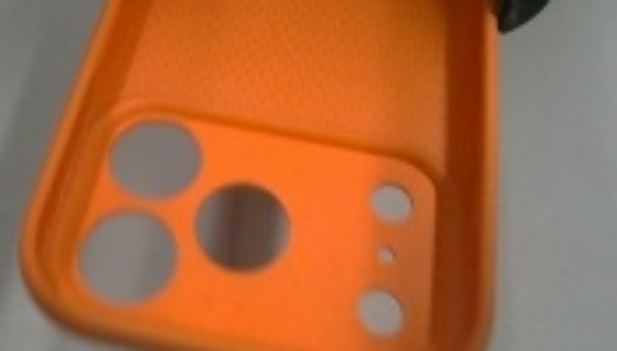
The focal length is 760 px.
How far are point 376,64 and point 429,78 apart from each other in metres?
0.010

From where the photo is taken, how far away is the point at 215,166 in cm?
13.2

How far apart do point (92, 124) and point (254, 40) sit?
0.035 metres

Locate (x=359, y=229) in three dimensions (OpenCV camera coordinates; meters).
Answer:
(0.008, 0.009, 0.131)

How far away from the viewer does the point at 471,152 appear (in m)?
0.134

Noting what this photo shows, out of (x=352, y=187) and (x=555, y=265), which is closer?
(x=352, y=187)

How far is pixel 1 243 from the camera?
0.193 metres

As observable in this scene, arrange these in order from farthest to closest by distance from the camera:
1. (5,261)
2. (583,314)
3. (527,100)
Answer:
(527,100)
(583,314)
(5,261)

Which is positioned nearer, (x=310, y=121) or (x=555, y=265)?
(x=310, y=121)

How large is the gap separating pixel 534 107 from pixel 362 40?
0.112 m

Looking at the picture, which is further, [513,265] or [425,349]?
[513,265]

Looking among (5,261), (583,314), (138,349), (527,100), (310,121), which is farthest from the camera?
(527,100)

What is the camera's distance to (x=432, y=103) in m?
0.143

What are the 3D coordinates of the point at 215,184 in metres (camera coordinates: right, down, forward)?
(-0.016, 0.001, 0.130)

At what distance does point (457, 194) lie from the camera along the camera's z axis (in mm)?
134

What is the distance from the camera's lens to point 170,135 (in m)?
0.138

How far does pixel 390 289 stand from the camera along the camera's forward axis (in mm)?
127

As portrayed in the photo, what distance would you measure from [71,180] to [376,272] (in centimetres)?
5.2

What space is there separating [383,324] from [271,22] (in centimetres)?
6.0

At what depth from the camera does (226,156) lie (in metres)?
0.133

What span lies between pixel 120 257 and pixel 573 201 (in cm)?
13.0

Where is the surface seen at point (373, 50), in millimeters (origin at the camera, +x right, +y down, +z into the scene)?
(12, -24, 146)

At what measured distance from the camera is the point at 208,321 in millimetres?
120
